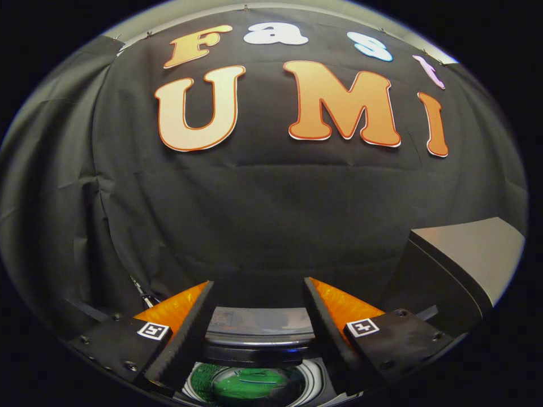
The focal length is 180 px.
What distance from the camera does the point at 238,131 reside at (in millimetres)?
458

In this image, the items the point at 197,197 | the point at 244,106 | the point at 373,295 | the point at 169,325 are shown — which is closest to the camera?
the point at 169,325

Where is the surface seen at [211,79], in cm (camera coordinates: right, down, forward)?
(-17.6, -44.2, 40.8)

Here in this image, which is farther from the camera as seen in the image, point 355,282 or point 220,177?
point 355,282

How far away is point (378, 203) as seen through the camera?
51.2 centimetres

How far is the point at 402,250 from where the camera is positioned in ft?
1.842

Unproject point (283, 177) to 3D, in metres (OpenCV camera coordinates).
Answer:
(0.034, -0.081, 0.494)

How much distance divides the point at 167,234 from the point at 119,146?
1.429 ft

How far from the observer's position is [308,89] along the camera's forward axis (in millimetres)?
413

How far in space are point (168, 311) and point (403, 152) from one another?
2.274ft

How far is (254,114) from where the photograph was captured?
1.452 feet

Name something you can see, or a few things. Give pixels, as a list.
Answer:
- round lid [255,384]
- washer [261,324]
- grey-topped box [464,260]

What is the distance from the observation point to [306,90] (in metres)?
0.414

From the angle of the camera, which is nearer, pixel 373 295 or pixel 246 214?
pixel 246 214

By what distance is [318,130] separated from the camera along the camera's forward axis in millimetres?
451

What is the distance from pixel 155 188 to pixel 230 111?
37.1cm

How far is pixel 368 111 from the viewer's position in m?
0.428

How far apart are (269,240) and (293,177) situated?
228 mm
